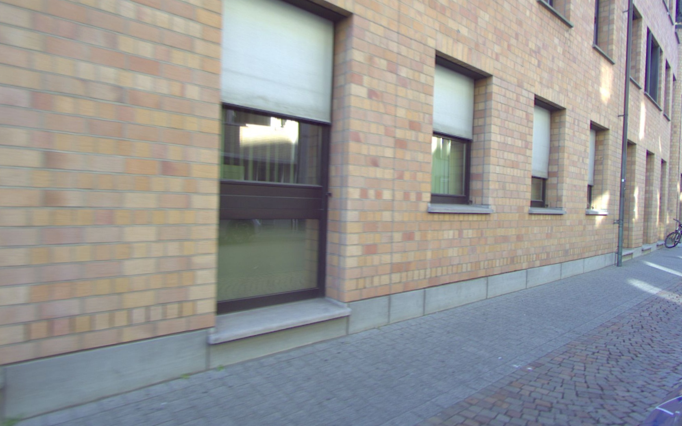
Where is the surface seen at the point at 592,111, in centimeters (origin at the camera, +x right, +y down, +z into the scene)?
(580, -224, 923)

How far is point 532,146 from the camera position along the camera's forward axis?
7.93 metres

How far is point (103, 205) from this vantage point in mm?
2983

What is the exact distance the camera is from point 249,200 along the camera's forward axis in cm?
414

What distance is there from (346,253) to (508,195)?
368cm

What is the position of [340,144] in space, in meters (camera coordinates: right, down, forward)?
(0.00, -0.77, 4.68)

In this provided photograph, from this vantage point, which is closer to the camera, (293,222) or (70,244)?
(70,244)

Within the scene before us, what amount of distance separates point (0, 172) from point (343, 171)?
3003 millimetres

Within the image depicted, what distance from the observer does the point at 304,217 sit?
469 cm

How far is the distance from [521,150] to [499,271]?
2.09 meters

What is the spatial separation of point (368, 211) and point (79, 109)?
9.64 ft

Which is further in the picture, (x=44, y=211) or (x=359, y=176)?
(x=359, y=176)

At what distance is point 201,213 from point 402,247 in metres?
2.61

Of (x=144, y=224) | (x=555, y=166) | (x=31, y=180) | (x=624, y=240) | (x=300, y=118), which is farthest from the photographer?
(x=624, y=240)

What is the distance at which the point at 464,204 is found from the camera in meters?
6.28

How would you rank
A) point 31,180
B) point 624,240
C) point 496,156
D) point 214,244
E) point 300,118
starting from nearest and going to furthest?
1. point 31,180
2. point 214,244
3. point 300,118
4. point 496,156
5. point 624,240

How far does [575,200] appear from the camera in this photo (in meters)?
8.76

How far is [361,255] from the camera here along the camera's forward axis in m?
4.69

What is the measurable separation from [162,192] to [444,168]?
14.8ft

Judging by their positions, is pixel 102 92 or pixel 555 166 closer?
pixel 102 92

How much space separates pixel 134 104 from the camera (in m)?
3.09

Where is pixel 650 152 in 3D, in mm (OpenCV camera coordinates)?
(11205, -2101, 14503)

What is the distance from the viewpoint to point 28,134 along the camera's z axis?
269 centimetres
